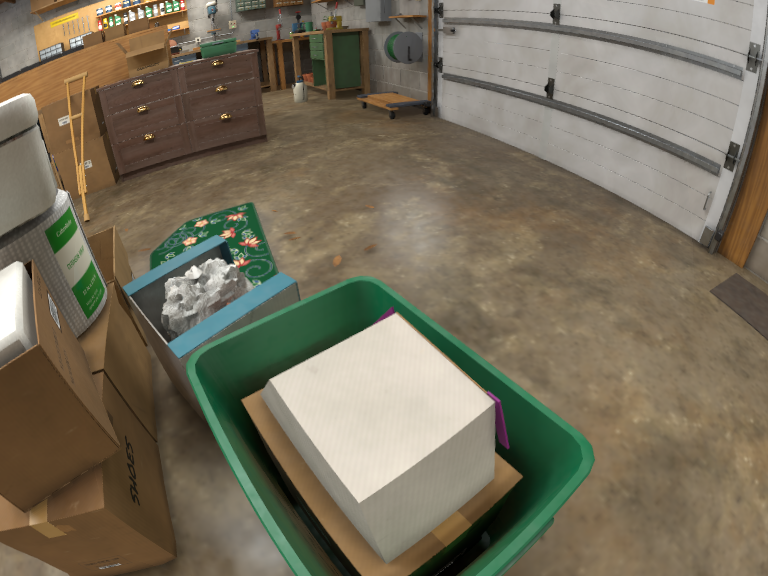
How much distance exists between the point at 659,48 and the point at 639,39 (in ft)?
0.493

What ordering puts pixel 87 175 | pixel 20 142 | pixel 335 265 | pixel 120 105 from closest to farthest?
pixel 20 142 < pixel 335 265 < pixel 120 105 < pixel 87 175

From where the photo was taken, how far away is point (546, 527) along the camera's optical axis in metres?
0.391

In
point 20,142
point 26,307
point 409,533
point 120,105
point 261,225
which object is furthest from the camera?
point 120,105

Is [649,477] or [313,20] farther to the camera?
[313,20]

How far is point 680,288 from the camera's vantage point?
1381mm

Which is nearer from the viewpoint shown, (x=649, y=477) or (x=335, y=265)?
(x=649, y=477)

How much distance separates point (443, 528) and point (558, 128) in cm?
261.3

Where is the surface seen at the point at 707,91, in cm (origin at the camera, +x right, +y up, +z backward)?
(163.2, 99.1, -133.8)

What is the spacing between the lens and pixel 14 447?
0.391 meters

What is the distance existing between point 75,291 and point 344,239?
114.3 centimetres

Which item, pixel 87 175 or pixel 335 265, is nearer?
pixel 335 265

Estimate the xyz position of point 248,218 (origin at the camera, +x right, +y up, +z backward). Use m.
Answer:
(-0.689, 0.353, -1.905)

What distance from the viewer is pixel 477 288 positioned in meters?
1.417

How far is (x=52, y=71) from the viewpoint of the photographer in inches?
82.77

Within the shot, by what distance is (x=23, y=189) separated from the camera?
1.798 feet

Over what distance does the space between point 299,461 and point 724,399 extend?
130.1 cm

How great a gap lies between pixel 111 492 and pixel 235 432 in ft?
0.923

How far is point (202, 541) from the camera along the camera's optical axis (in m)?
0.701

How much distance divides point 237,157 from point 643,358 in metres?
2.884

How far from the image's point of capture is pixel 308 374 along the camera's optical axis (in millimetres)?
474

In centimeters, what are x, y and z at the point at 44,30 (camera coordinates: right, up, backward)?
(-524.2, 397.6, -351.3)

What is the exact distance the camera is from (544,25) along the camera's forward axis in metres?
2.057
